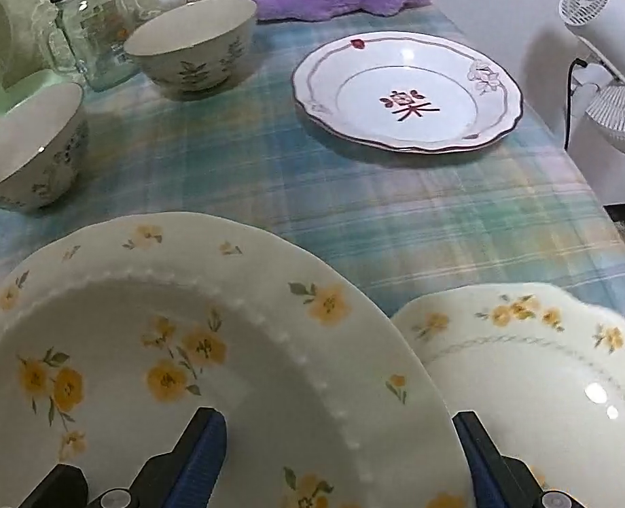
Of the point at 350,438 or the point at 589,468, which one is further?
the point at 589,468

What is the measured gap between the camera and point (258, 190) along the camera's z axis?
0.290m

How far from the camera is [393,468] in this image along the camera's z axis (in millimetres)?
86

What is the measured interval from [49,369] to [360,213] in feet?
0.662

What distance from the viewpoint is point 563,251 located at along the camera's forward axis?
0.238m

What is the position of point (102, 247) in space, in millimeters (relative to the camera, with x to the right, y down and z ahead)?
(-72, -4, 132)

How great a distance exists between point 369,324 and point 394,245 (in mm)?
152

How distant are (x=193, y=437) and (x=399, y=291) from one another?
16.1cm

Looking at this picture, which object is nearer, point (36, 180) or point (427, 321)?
point (427, 321)

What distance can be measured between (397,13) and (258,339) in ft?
1.581

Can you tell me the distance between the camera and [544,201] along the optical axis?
263 millimetres

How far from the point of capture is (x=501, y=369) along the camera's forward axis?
0.558ft

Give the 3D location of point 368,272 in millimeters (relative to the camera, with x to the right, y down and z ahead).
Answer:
(33, 11, 243)

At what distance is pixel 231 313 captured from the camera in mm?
116

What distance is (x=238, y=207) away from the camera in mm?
283

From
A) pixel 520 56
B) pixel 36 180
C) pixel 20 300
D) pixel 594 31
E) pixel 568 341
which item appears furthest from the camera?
pixel 520 56

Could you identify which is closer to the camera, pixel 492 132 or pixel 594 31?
pixel 492 132

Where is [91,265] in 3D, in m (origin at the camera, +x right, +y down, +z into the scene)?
(-0.076, 0.002, 0.130)

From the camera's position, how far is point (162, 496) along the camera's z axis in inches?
2.84

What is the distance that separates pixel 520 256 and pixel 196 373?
0.672 feet

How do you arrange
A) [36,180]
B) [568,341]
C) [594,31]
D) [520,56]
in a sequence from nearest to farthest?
[568,341] → [36,180] → [594,31] → [520,56]

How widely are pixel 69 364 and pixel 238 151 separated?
22.3 cm

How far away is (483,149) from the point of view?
0.296 meters
